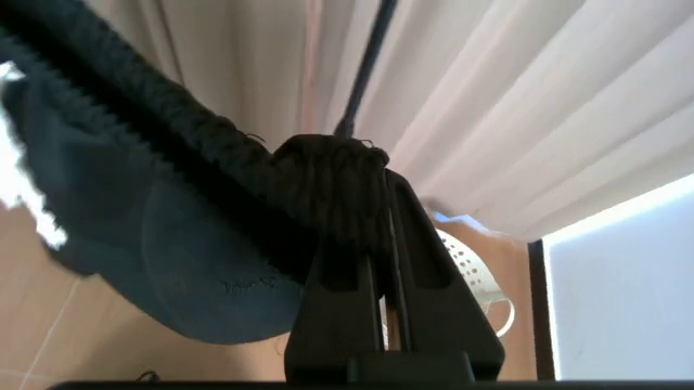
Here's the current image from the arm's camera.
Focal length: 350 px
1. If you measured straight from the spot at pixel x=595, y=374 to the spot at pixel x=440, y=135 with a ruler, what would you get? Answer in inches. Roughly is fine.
approx. 37 in
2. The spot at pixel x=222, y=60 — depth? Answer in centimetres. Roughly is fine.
approx. 91 cm
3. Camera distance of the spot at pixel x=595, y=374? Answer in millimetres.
approx. 1154 mm
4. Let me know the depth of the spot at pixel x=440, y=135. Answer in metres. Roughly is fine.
approx. 1.08 m
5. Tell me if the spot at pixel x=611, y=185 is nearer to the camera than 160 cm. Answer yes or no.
yes
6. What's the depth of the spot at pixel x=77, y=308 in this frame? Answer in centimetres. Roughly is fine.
approx. 113 cm
